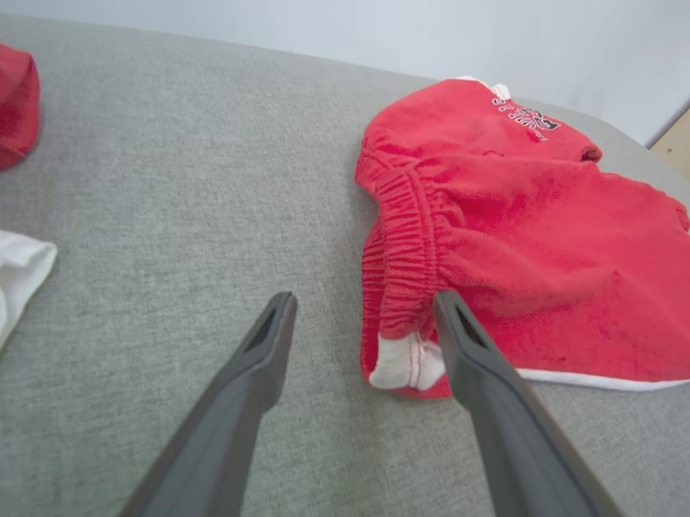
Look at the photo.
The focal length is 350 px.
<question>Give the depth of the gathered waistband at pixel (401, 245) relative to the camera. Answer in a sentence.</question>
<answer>Along the camera's viewing axis, the gathered waistband at pixel (401, 245) is 4.8 inches out.</answer>
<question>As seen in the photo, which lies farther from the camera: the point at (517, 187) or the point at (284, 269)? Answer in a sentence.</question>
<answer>Out of the point at (517, 187) and the point at (284, 269), the one further from the camera is the point at (517, 187).</answer>
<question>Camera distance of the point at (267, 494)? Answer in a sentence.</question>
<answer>The range from the camera to the point at (267, 494) is 3.5 inches.</answer>
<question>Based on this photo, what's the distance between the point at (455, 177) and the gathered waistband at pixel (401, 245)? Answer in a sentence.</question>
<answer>Measured point to point, the point at (455, 177) and the gathered waistband at pixel (401, 245) are 2.1 inches apart.</answer>
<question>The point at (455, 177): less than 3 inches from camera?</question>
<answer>No</answer>
